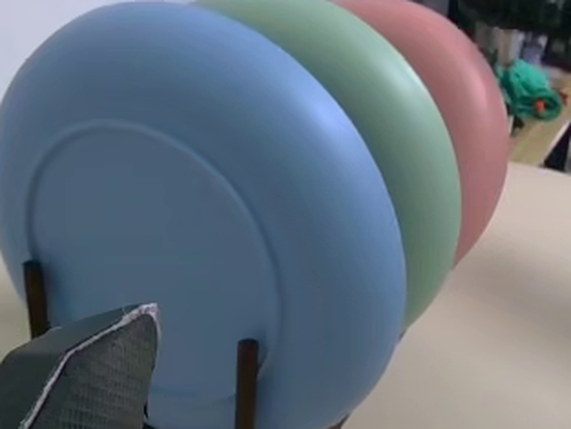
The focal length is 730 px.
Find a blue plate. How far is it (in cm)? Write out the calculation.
Pixel: (177, 170)
Opposite edges: (36, 51), (369, 389)
Apparent span = √((369 - 36)² + (389 - 51)²) = 474 px
True span ≈ 17.1 cm
Depth = focal length · true span / apparent span = 730 · 17.1 / 474 = 26.3 cm
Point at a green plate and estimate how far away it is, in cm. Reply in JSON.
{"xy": [354, 62], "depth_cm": 28.2}
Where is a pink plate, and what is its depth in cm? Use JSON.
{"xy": [444, 57], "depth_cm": 35.7}
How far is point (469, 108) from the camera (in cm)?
35.5
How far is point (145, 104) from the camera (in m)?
0.238
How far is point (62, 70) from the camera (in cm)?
24.7
